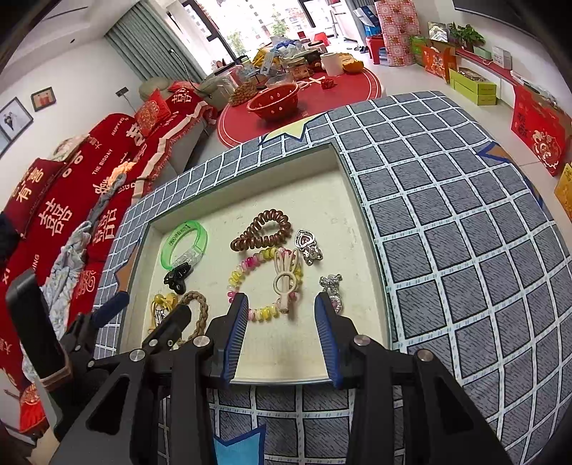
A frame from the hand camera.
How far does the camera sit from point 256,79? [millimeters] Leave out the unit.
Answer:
883
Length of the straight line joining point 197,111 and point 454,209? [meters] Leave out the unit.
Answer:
2.136
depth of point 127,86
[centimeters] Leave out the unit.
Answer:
183.9
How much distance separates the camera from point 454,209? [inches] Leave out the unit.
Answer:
6.0
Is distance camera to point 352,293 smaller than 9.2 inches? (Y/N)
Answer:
Y
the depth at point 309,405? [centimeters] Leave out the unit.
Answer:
12.9
